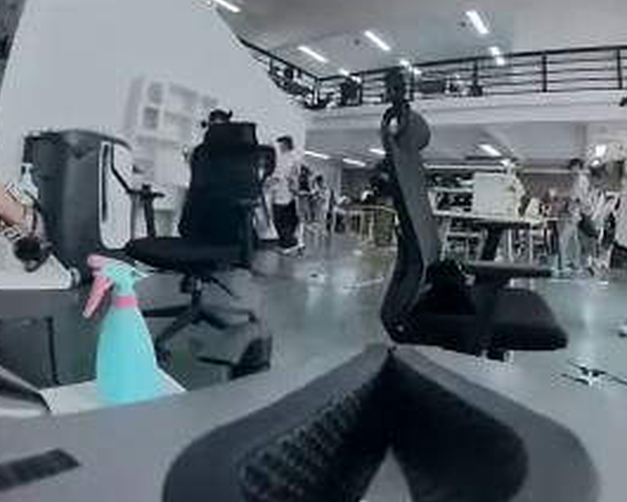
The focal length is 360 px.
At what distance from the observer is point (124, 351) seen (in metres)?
0.459

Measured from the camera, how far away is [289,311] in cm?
254.1

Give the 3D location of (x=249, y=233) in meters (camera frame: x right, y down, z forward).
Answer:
(-0.304, -0.079, 1.733)

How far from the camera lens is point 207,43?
12.973 feet

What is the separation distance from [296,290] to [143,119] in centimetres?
240.4

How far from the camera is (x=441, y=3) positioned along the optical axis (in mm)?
5378

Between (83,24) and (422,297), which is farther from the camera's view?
(83,24)

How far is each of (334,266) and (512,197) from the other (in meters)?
2.650

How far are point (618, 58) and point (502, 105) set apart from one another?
2.118 meters

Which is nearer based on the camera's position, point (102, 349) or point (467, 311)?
point (102, 349)

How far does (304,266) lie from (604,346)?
9.736 ft

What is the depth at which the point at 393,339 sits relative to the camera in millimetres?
1160

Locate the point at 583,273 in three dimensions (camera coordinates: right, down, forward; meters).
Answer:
(3.340, 0.437, 3.762)

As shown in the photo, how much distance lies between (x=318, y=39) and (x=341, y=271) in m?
5.840

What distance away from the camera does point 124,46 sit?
10.504 ft

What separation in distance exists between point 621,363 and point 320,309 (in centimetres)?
194.6

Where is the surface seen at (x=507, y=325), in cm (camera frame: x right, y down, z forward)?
(52.2, 22.7, 90.7)

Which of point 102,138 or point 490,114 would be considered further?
point 490,114

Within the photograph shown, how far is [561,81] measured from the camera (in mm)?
4385

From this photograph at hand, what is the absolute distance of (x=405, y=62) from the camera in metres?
6.218

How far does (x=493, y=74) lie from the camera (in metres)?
5.235

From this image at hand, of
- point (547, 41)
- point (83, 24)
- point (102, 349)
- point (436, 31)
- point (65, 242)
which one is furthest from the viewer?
point (436, 31)

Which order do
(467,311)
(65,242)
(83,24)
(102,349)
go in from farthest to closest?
1. (83,24)
2. (65,242)
3. (467,311)
4. (102,349)
